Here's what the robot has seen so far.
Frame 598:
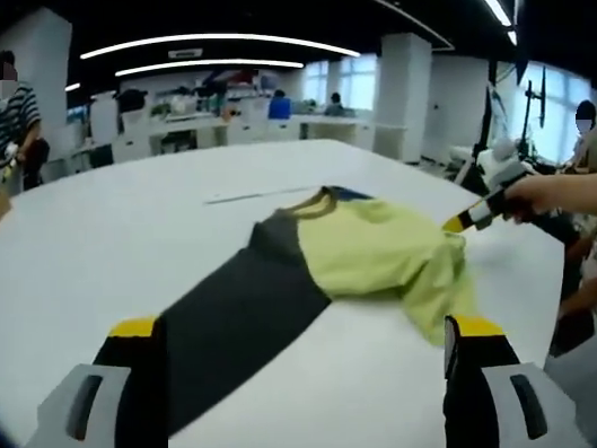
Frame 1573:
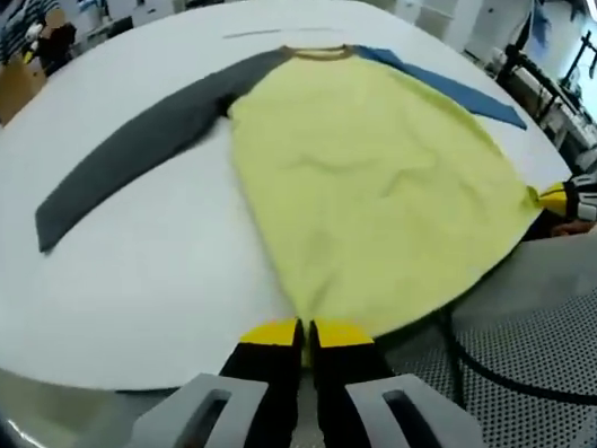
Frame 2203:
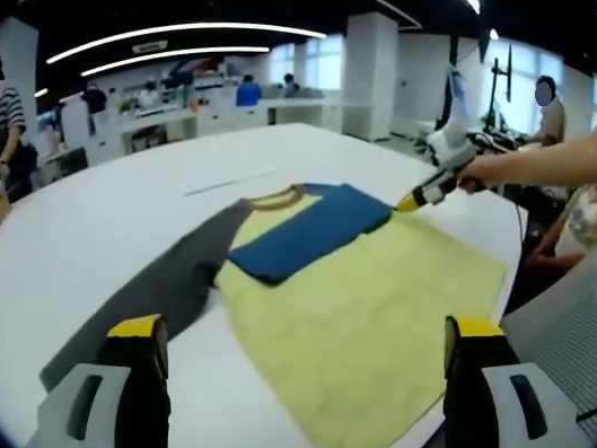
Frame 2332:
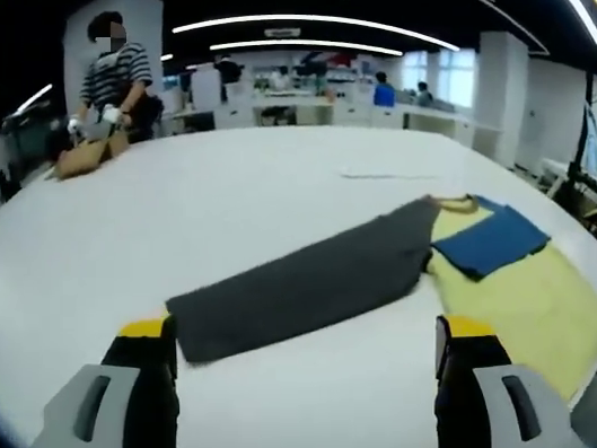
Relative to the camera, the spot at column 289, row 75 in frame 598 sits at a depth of 5.511m.
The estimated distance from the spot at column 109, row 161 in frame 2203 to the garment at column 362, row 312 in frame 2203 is 2.336m.
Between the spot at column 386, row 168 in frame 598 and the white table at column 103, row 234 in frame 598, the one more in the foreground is the white table at column 103, row 234 in frame 598.
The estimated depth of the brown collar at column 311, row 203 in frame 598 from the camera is 0.455m.
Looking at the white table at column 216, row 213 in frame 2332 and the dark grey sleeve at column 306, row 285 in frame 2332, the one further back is the white table.
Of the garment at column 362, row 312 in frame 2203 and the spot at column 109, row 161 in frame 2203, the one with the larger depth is the spot at column 109, row 161 in frame 2203.
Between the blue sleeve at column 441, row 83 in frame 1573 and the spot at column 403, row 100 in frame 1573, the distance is 0.172m.
